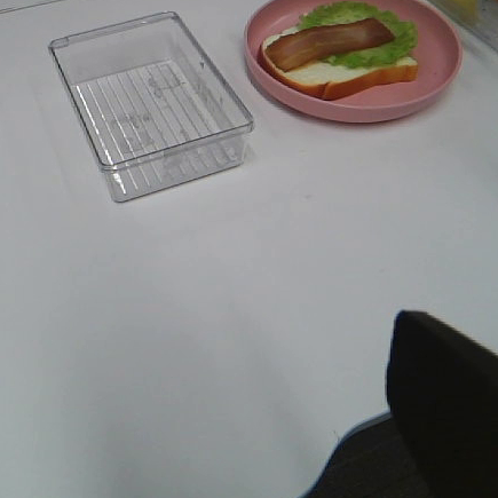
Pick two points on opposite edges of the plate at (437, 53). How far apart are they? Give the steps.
Physical size ≈ 20.6 cm
Edge pixels: (245, 53), (461, 53)
Apparent size = 461 - 245 = 216 px
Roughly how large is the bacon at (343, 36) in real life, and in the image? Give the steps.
Physical size ≈ 12.5 cm
Edge pixels: (268, 57), (384, 25)
Apparent size = √((384 - 268)² + (57 - 25)²) = 120 px
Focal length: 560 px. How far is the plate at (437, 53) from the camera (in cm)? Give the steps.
Depth = focal length · physical size / apparent size = 560 · 20.6 / 216 = 53.4 cm
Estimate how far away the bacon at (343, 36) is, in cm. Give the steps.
Depth = focal length · physical size / apparent size = 560 · 12.5 / 120 = 58.3 cm
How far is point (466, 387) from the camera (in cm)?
9.4
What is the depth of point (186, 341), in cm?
39.0
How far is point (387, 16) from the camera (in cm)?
59.1
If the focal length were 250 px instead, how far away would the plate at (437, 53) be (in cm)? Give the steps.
Depth = focal length · physical size / apparent size = 250 · 20.6 / 216 = 23.8 cm
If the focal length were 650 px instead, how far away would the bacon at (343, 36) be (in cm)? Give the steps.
Depth = focal length · physical size / apparent size = 650 · 12.5 / 120 = 67.7 cm
